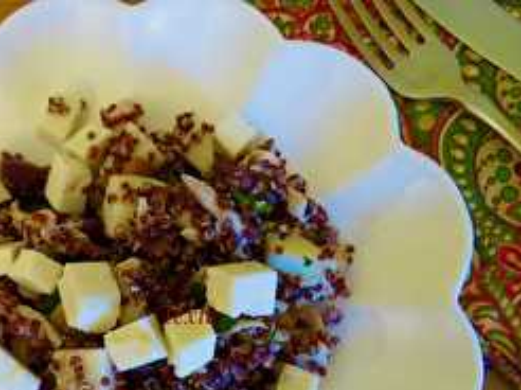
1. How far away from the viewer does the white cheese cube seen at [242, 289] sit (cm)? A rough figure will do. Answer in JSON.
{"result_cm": 41}
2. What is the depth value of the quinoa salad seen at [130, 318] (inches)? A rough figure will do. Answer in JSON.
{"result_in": 17}
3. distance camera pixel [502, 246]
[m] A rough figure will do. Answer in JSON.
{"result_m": 0.47}
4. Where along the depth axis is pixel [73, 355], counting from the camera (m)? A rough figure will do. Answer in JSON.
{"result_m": 0.41}
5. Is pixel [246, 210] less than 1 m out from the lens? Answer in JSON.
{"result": true}
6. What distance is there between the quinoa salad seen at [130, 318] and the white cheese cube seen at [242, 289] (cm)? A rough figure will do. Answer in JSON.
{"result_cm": 4}
